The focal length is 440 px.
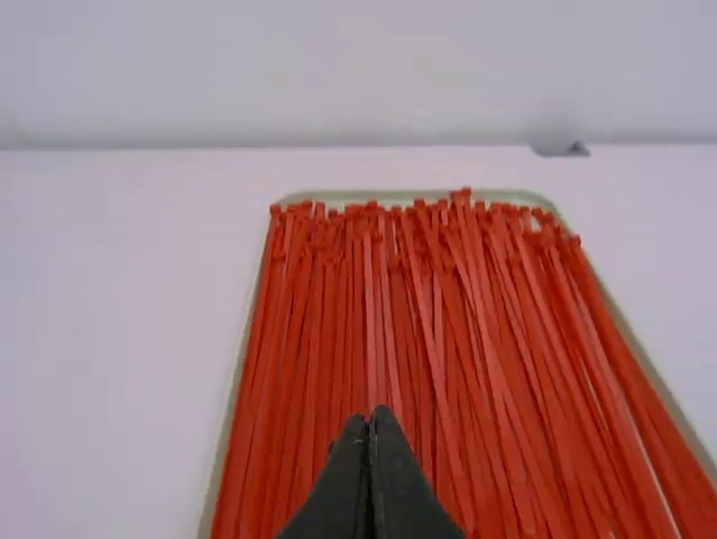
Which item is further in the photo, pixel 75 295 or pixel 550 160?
pixel 550 160

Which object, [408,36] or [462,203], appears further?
[408,36]

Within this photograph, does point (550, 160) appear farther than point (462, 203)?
Yes

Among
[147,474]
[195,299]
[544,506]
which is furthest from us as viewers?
[195,299]

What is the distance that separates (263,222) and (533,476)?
293 millimetres

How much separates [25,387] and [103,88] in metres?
0.365

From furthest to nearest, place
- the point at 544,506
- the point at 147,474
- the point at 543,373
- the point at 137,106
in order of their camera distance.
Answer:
the point at 137,106, the point at 543,373, the point at 147,474, the point at 544,506

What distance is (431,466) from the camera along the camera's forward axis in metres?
0.227

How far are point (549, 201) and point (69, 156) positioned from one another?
20.62 inches

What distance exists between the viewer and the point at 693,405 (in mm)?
259

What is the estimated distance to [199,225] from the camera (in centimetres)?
40.0

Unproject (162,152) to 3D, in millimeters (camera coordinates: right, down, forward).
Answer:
(-228, -136, 513)

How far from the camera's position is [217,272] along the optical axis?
1.153ft

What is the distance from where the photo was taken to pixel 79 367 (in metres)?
0.282

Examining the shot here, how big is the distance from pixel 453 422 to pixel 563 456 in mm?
60

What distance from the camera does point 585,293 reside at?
1.052 ft

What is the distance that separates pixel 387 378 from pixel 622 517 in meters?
0.137

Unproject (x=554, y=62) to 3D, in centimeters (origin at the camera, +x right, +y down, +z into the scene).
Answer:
(22.2, -23.4, 48.9)

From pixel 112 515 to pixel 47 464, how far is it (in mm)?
52

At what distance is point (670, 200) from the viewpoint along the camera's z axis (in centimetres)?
43.4

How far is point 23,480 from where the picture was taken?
0.751 ft

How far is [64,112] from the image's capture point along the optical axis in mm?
512

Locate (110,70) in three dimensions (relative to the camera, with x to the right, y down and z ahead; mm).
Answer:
(-272, -219, 485)
